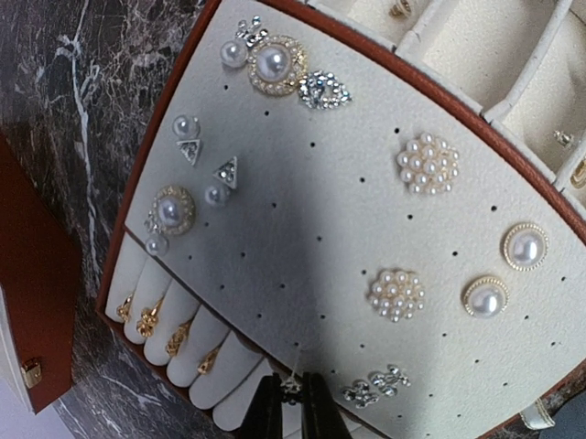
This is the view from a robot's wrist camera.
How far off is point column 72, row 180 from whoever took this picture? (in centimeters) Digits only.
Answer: 15.1
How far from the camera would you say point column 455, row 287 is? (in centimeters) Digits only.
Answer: 6.8
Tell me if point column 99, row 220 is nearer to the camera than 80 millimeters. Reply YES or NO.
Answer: NO
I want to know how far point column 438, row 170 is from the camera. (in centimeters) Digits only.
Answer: 5.9
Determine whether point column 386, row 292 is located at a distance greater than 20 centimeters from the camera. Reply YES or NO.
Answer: NO
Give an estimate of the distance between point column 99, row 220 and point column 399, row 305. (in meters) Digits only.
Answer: 0.151
